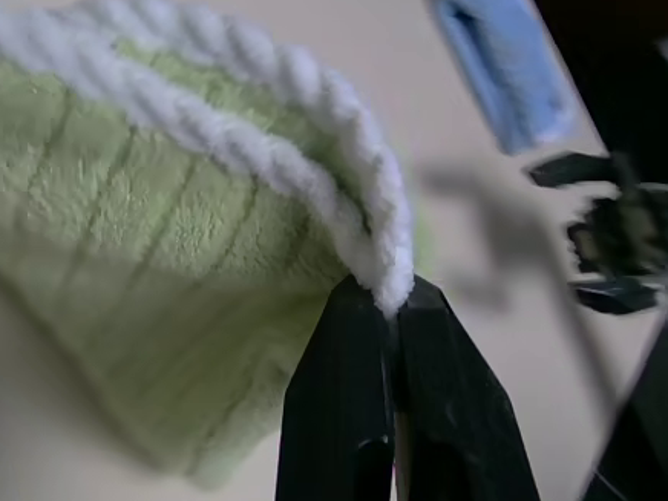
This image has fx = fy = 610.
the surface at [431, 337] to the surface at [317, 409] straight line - 1in.
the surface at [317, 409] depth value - 3in.
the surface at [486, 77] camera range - 22in.
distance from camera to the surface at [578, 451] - 19in.
